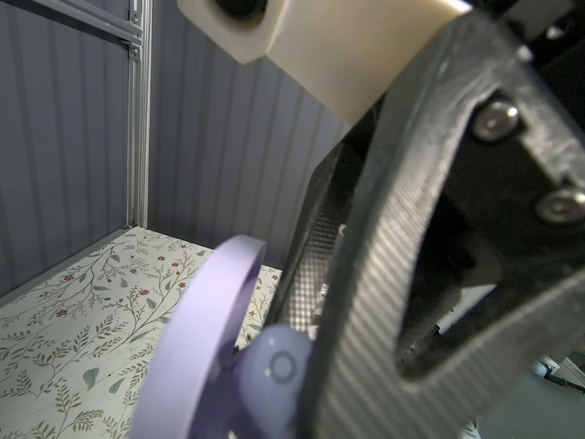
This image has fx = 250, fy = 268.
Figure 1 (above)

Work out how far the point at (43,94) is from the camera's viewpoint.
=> Seen from the camera, the point at (43,94) lies at a depth of 418 mm.
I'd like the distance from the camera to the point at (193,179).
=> The distance from the camera to the point at (193,179) is 697 mm.
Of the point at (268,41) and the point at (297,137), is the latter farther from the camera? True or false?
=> True
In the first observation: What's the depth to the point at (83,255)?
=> The z-distance from the camera to the point at (83,255) is 552 mm.
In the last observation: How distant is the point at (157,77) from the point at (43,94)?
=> The straight-line distance between the point at (43,94) and the point at (157,77) is 251 mm.
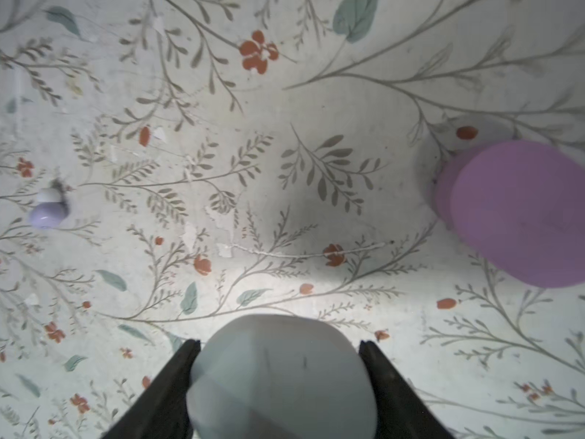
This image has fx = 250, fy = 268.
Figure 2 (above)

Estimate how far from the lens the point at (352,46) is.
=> From the lens, the point at (352,46) is about 113 mm away.
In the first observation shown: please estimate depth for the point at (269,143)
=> The camera is separated from the point at (269,143) by 643 mm.
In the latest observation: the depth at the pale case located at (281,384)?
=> The estimated depth of the pale case located at (281,384) from the camera is 77 mm.
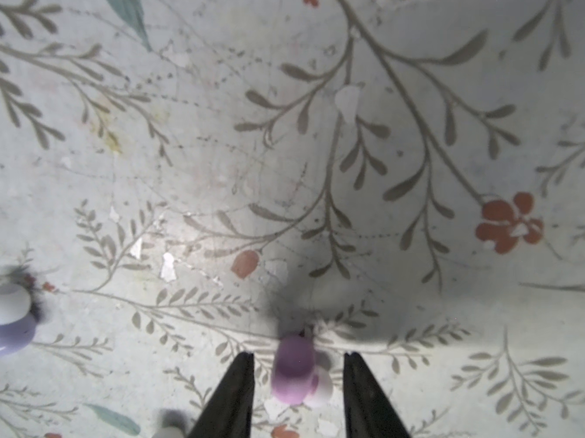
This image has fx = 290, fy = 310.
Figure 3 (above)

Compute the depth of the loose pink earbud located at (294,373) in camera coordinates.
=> Relative to the camera, the loose pink earbud located at (294,373) sits at a depth of 96 mm.
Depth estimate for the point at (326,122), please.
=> Along the camera's viewing axis, the point at (326,122) is 77 mm out.
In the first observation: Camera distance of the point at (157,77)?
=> In camera coordinates, the point at (157,77) has a depth of 611 mm.
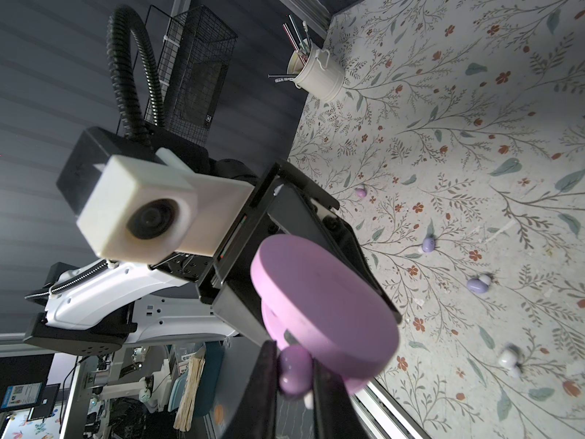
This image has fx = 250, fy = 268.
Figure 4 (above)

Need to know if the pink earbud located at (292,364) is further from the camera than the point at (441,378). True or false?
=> False
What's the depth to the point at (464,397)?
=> The point at (464,397) has a depth from the camera of 306 mm.
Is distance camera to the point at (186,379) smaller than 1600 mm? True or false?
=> True
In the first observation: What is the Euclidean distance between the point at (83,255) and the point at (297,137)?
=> The Euclidean distance from the point at (83,255) to the point at (297,137) measures 564 mm.
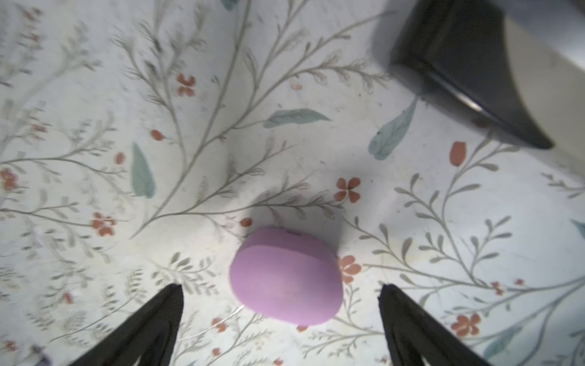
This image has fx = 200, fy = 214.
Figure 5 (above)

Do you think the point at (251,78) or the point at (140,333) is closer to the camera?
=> Between the point at (140,333) and the point at (251,78), the nearer to the camera turns out to be the point at (140,333).
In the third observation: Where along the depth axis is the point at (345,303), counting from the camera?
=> The distance between the camera and the point at (345,303) comes out to 99 mm.
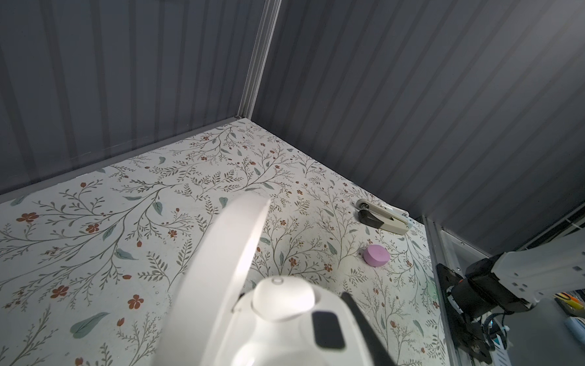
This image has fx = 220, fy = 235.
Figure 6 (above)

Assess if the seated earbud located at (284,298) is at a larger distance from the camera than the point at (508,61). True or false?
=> False
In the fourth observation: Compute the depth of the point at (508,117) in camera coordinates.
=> Relative to the camera, the point at (508,117) sits at a depth of 321 mm.
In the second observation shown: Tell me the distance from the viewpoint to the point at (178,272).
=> In camera coordinates, the point at (178,272) has a depth of 158 mm.
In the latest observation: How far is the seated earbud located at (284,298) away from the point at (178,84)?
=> The straight-line distance between the seated earbud located at (284,298) and the point at (178,84) is 586 mm.
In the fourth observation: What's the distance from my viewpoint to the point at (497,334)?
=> The distance between the camera and the point at (497,334) comes out to 292 mm.
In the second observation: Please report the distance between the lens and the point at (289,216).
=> The point at (289,216) is at a depth of 136 mm.
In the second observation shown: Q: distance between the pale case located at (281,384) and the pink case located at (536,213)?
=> distance from the pale case located at (281,384) to the pink case located at (536,213) is roughly 105 mm
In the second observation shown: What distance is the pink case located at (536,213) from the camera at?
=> Seen from the camera, the pink case located at (536,213) lies at a depth of 93 mm.
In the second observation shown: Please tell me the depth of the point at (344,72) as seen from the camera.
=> The estimated depth of the point at (344,72) from the camera is 116 mm.
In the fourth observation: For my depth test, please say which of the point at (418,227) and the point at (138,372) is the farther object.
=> Comparing how far the point at (418,227) and the point at (138,372) are from the camera, the farther is the point at (138,372).
